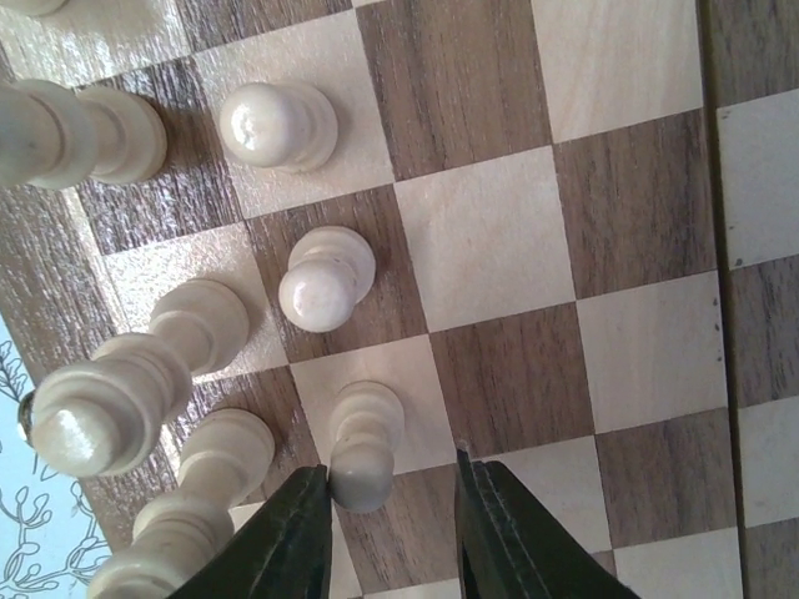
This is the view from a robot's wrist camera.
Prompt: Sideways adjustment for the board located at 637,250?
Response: It comes to 4.4 cm to the right.

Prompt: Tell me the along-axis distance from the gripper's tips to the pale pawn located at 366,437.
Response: About 0.7 cm, forward only.

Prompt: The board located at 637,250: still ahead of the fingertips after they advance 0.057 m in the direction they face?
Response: no

